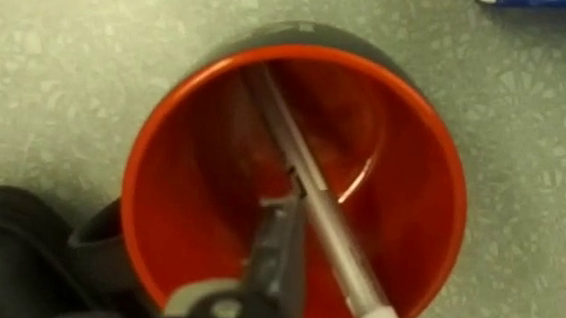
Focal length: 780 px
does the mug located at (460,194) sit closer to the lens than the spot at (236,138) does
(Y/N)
Y
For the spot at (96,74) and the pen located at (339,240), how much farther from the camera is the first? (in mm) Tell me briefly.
Relative to the pen located at (339,240), the spot at (96,74) is further back by 59 mm.
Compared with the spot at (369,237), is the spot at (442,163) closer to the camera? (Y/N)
Y
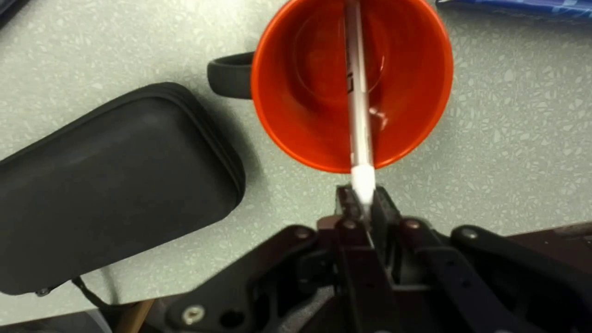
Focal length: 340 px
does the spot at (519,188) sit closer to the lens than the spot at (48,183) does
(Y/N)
N
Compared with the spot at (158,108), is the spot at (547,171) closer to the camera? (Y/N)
N
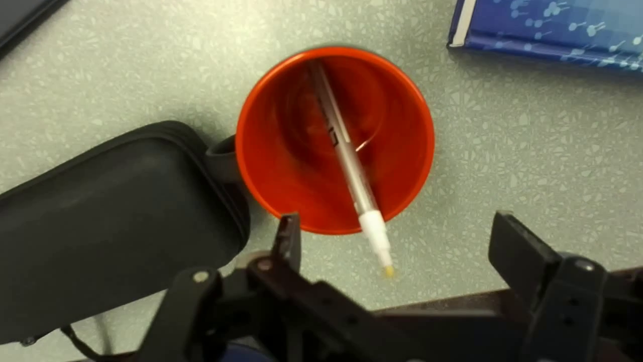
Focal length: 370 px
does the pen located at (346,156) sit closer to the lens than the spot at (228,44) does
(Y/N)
Y
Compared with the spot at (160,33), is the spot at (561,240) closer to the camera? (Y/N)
N
